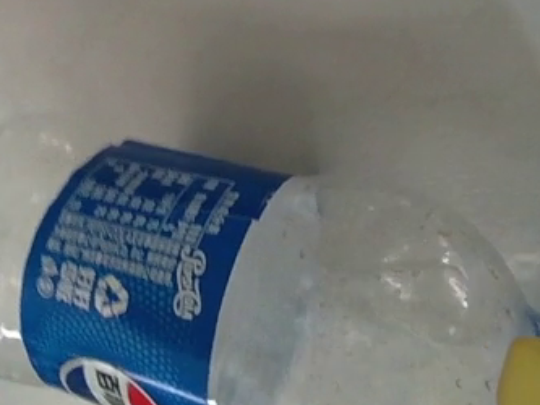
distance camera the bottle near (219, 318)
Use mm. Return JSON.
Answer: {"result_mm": 102}
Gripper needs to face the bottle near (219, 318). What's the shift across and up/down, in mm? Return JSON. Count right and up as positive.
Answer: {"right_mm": 2, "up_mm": 1}
